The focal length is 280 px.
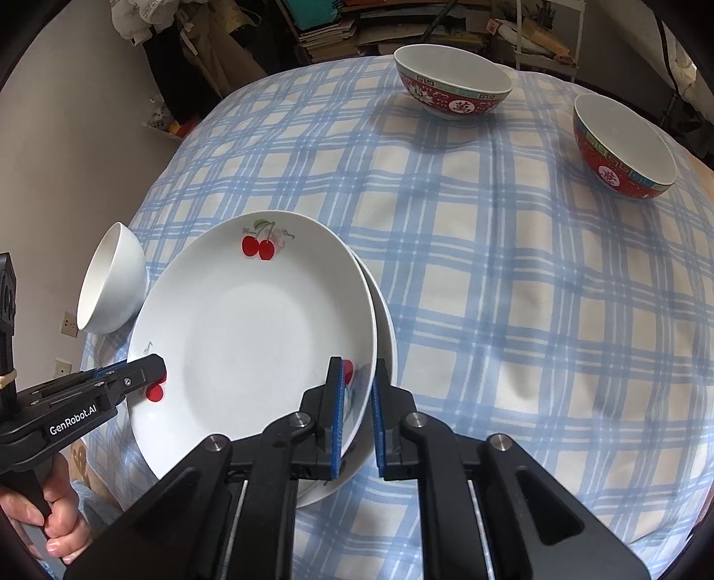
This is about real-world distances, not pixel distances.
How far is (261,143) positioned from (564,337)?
1.072ft

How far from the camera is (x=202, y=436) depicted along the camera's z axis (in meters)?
0.146

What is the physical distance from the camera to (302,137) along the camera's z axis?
24.3cm

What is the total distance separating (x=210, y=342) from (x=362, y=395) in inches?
4.94

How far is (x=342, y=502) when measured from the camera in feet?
0.443

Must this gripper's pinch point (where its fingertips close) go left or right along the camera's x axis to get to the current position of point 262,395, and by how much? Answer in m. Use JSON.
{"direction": "left", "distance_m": 0.057}

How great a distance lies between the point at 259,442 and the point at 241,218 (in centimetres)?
15.4

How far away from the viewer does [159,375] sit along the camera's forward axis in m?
0.154

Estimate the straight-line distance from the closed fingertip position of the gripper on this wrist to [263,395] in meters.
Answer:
0.063

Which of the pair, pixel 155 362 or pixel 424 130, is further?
pixel 424 130

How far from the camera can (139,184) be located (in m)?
0.811

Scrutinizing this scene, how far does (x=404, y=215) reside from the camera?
184 mm

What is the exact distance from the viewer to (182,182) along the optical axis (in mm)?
292

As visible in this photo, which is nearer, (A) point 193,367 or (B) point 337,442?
(B) point 337,442

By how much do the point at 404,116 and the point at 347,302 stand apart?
19.5 cm

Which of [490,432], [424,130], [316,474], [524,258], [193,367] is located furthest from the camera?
[424,130]

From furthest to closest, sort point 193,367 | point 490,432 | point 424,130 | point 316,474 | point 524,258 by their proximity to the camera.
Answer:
point 424,130 > point 193,367 > point 524,258 > point 490,432 > point 316,474

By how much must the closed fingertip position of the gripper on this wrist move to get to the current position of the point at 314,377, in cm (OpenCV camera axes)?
(-2.3, 0.7, 1.4)

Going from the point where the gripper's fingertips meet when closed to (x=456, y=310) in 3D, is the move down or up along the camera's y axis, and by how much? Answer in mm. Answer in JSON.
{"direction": "up", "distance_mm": 28}

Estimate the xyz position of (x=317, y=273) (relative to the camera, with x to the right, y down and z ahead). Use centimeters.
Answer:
(-2.2, -1.3, 15.7)

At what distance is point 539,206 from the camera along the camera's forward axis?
15.2 cm

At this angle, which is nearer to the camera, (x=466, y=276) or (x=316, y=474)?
(x=316, y=474)

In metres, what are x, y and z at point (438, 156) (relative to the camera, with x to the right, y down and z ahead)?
(0.065, -0.110, 0.191)

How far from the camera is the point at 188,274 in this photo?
0.182 meters

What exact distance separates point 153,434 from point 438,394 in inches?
7.43

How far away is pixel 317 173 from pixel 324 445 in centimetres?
21.0

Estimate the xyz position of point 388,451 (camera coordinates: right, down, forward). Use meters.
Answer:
(0.009, 0.043, 0.068)
